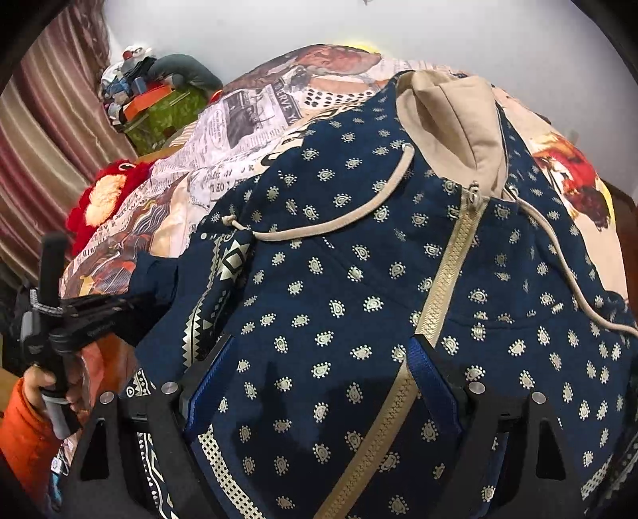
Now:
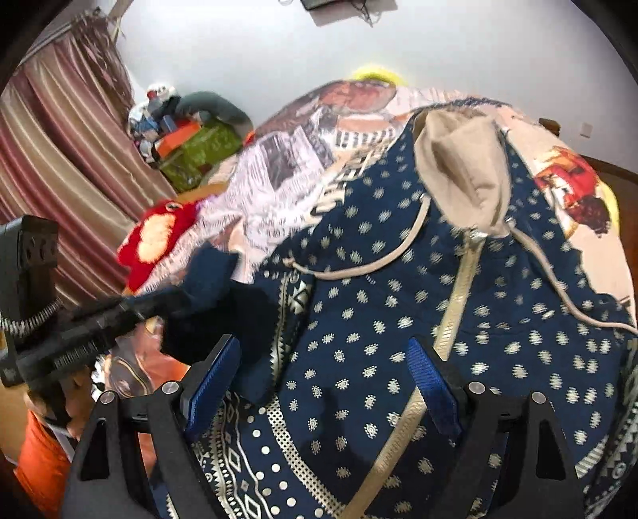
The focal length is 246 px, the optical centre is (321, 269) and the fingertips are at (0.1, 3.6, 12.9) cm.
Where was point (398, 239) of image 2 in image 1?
[370, 192]
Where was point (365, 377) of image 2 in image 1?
[314, 377]
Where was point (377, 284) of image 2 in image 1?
[336, 249]
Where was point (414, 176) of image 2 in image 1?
[395, 124]
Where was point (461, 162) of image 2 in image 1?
[455, 114]
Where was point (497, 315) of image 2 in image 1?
[497, 303]
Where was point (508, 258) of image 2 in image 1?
[513, 231]
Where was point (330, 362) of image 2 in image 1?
[269, 353]
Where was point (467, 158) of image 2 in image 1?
[462, 110]
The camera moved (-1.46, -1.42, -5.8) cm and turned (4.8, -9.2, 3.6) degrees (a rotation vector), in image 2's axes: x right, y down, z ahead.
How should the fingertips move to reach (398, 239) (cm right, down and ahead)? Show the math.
Same point in image 1: (370, 192)
Lens distortion: small
With the camera's turn undone = (370, 192) rotated by (-4.8, 9.2, -3.6) degrees = (407, 207)
Parallax in y = 207 - 239 = -32 px
Pixels from centre = 207 - 269 = -62 px
Depth = (focal length * move down - pixels from centre * move ahead) / parallax = (246 * (-1.42) - (-62) * (-5.8)) / (-32) = (-349.32 - 359.6) / (-32) = -708.92 / (-32) = 22.2 cm
Right of the camera: about 7.3 cm
Down from the camera: about -2.9 cm
Offset = (right, down, depth) - fingertips = (7.3, -2.9, 22.2) - (0.1, 3.6, 12.9) = (7.2, -6.5, 9.3) cm
Would the fingertips close on that exact spot? no
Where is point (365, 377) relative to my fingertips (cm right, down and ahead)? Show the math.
Same point in image 1: (314, 377)
Lens distortion: too large to triangulate
Depth: about 18.8 cm
Right of the camera: about 3.6 cm
Down from the camera: about 8.9 cm
Offset = (right, down, depth) - fingertips = (3.6, 8.9, 18.8) - (0.1, 3.6, 12.9) = (3.5, 5.3, 5.9) cm
Would the fingertips close on that exact spot? no
